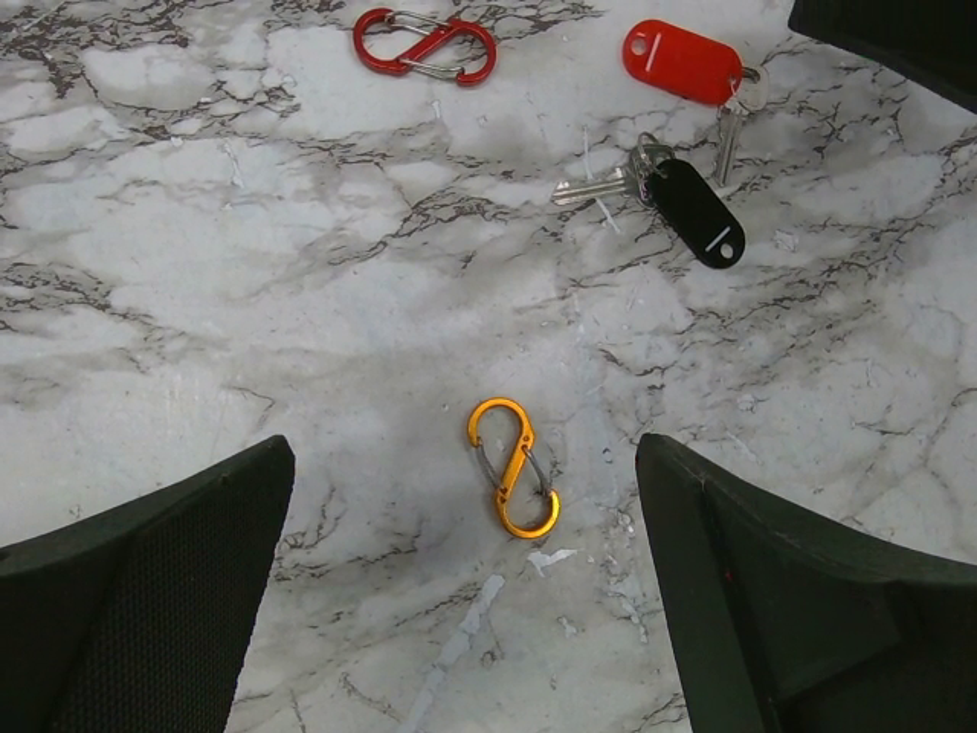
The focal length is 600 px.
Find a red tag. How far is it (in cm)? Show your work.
Pixel: (666, 57)
Edges: (624, 41), (739, 83)
Span in the image = √((739 - 624)² + (83 - 41)²) = 122 px
Actual span ≈ 4.9 cm
Distance from the camera = focal length × actual span / span in the image = 600 × 4.9 / 122 = 24.1 cm
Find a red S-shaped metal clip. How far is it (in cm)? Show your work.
Pixel: (449, 29)
Edges: (354, 35), (496, 56)
Span in the image = √((496 - 354)² + (56 - 35)²) = 144 px
Actual span ≈ 5.1 cm
Distance from the camera = focal length × actual span / span in the image = 600 × 5.1 / 144 = 21.2 cm
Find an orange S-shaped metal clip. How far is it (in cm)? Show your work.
Pixel: (524, 449)
Edges: (487, 400), (541, 536)
Span in the image = √((541 - 487)² + (536 - 400)²) = 146 px
Actual span ≈ 5.1 cm
Distance from the camera = focal length × actual span / span in the image = 600 × 5.1 / 146 = 21.0 cm
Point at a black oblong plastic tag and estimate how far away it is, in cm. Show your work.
Pixel: (687, 202)
Edges: (658, 168), (736, 261)
Span in the image = √((736 - 658)² + (261 - 168)²) = 121 px
Actual span ≈ 4.8 cm
Distance from the camera = focal length × actual span / span in the image = 600 × 4.8 / 121 = 23.8 cm
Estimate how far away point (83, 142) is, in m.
0.195
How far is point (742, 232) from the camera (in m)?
0.235
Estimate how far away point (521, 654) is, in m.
0.211
